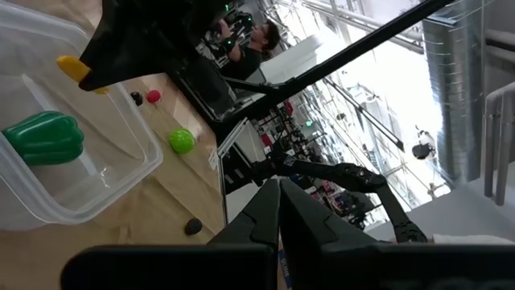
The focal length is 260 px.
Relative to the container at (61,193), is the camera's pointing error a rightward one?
yes
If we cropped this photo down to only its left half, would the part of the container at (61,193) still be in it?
yes
